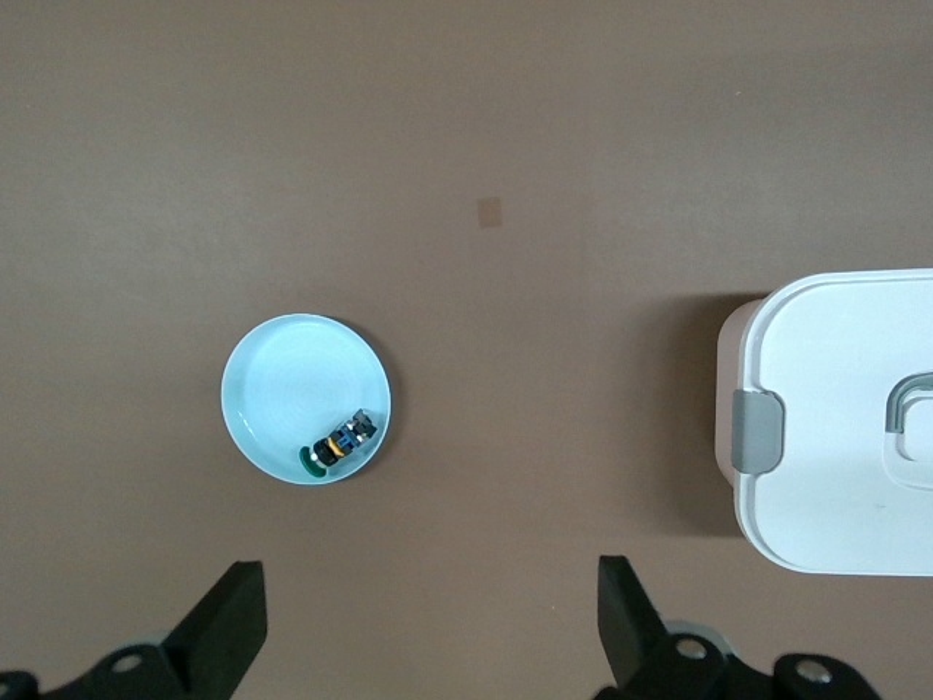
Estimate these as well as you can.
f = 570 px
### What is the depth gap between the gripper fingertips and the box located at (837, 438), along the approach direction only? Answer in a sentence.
In the gripper's forward direction, the gap from the tips to the box located at (837, 438) measures 262mm.

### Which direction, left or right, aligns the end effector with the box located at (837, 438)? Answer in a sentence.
Relative to the end effector, the box located at (837, 438) falls on the right.

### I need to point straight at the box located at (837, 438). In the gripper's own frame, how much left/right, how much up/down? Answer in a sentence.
The alignment correction needed for the box located at (837, 438) in the tool frame is 289mm right and 23mm down.

